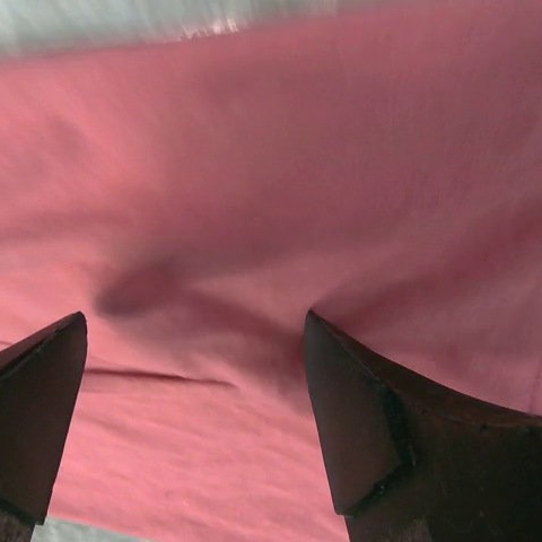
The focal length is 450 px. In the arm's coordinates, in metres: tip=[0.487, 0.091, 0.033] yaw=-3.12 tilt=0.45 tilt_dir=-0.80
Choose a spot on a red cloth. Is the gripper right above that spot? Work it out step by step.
Red cloth: pixel (353, 166)
Where the gripper would land: (206, 300)
Gap right in the picture ~ 0.042 m
Gap up in the picture ~ 0.054 m
Picture right, in the arm's axes = (cos(yaw), sin(yaw)) = (cos(-3.12), sin(-3.12)) = (-1.000, -0.022)
Picture up, in the arm's axes = (-sin(yaw), cos(yaw)) = (0.022, -1.000)
Move = gap right * picture right + gap up * picture up = 0.042 * (-1.000, -0.022) + 0.054 * (0.022, -1.000) = (-0.041, -0.055) m
Goal = tip + move = (0.487, 0.091) + (-0.041, -0.055) = (0.446, 0.036) m
Distance to move = sqrt((-0.041)**2 + (-0.055)**2) = 0.069 m
Lined up (within 0.02 m)? 0.069 >= 0.02, so no
